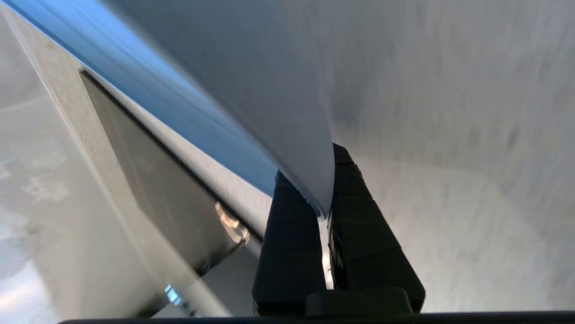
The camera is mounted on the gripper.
the surface at (424, 134) distance from viewpoint ... 101 mm
the surface at (471, 16) distance from viewpoint ... 76 mm
the surface at (524, 300) distance from viewpoint ... 106 mm
the surface at (550, 162) distance from viewpoint ... 80 mm
